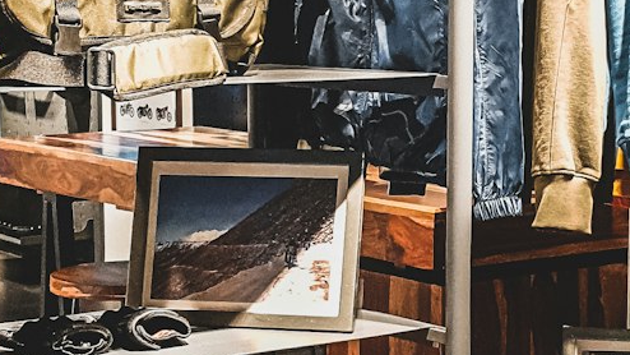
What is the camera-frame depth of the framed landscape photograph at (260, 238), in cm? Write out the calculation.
Opposite edges: (131, 238), (361, 238)
True size parallel to the image plane: about 33.7 cm
Size in the image = 361 - 131 = 230 px
Focal length: about 1700 px
Distance from the camera = focal length * true size / size in the image = 1700 * 33.7 / 230 = 249.1 cm
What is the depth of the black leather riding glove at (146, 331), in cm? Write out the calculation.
Opposite edges: (102, 323), (191, 329)
True size parallel to the image plane: about 12.4 cm
Size in the image = sqrt((191 - 102)^2 + (329 - 323)^2) = 89 px
Distance from the camera = focal length * true size / size in the image = 1700 * 12.4 / 89 = 236.9 cm
